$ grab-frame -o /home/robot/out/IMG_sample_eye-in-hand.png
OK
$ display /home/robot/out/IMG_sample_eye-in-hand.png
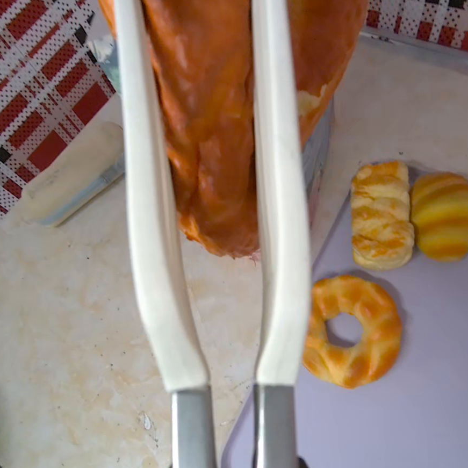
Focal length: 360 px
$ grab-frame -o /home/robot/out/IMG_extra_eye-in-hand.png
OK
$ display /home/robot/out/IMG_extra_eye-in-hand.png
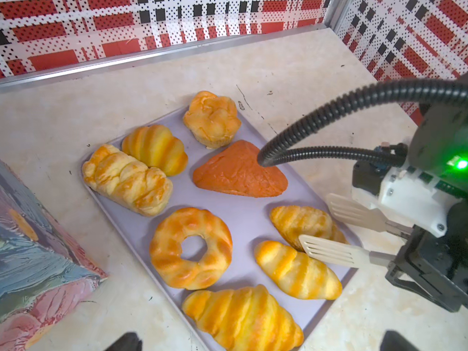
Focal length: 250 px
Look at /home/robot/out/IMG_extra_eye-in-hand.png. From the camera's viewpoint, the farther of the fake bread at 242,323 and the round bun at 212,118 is the round bun.
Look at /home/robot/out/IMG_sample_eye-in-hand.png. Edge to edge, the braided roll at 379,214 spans 5.6 cm.
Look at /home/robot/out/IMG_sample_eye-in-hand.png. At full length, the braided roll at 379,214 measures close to 10.9 cm.
